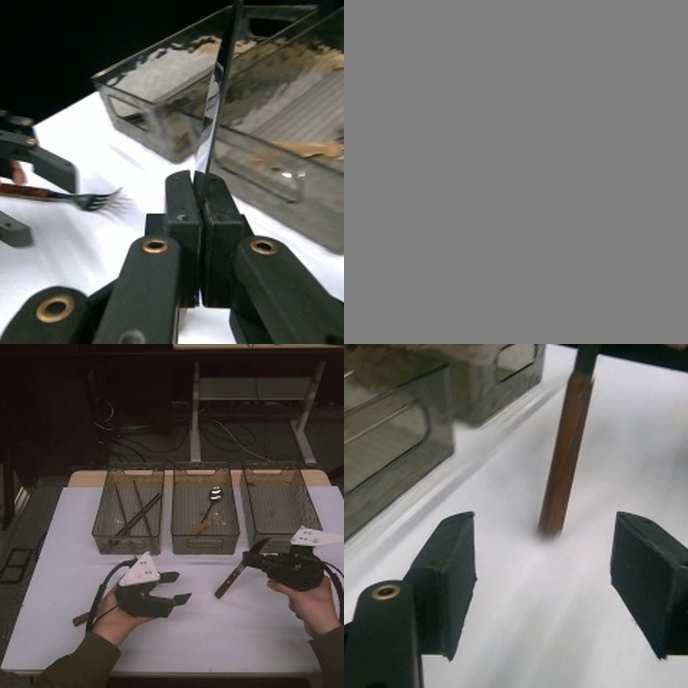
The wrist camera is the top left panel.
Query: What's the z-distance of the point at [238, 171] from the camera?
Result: About 26.3 centimeters
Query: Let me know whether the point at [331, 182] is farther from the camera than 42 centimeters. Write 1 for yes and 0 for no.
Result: 0
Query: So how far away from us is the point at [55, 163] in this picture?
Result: About 21.5 centimeters
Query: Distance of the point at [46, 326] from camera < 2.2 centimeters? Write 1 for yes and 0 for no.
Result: 0
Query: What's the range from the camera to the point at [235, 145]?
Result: About 23.5 centimeters
